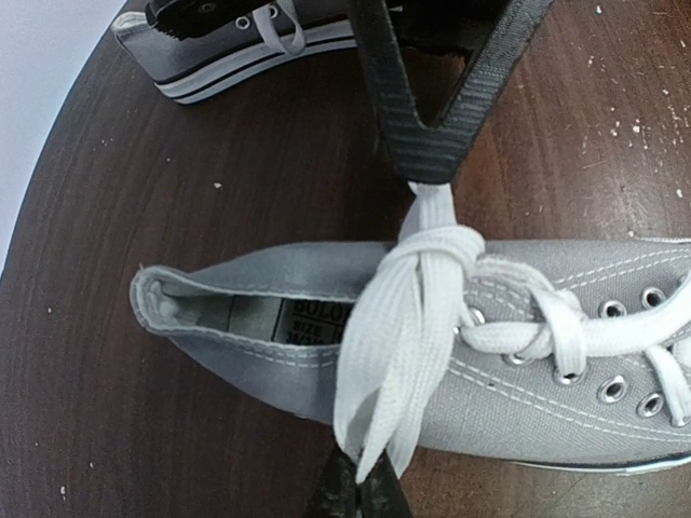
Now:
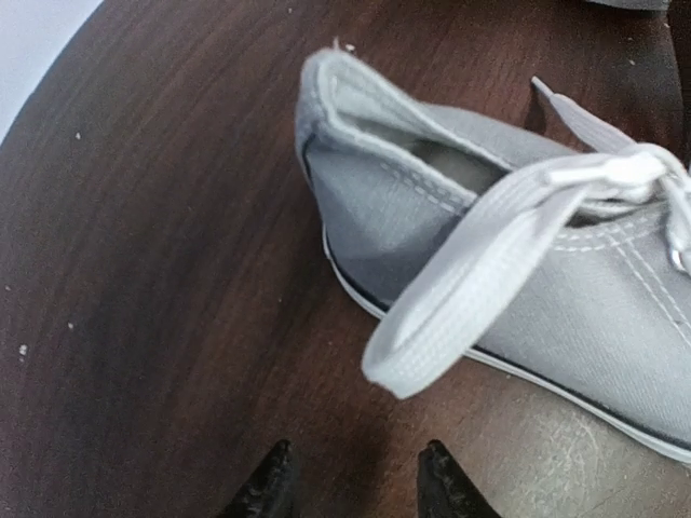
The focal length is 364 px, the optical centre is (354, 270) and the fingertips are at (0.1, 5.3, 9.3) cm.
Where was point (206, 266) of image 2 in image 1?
[167, 402]
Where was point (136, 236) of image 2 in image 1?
[114, 389]
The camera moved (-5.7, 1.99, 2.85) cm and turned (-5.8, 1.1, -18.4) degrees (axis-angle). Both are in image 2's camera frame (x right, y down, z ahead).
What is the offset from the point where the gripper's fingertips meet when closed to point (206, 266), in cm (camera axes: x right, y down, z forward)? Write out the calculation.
Same point in image 1: (167, 402)
Lens distortion: too large to triangulate
Depth by eye ≈ 14.3 cm
Right of the camera ≈ -6.2 cm
Down from the camera ≈ -0.2 cm
Offset = (right, down, depth) - fingertips = (-6.2, -0.2, 14.3) - (0.1, 5.3, 9.3) = (-6.3, -5.5, 5.0) cm
Would closing now pinch that exact spot? no
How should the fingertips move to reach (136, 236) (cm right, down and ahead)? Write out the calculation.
Same point in image 1: (114, 389)
Lens distortion: too large to triangulate
Depth by eye ≈ 15.2 cm
Right of the camera ≈ -10.4 cm
Down from the camera ≈ -1.6 cm
Offset = (right, down, depth) - fingertips = (-10.4, -1.6, 15.2) - (0.1, 5.3, 9.3) = (-10.5, -6.9, 5.9) cm
Would closing now pinch that exact spot? no
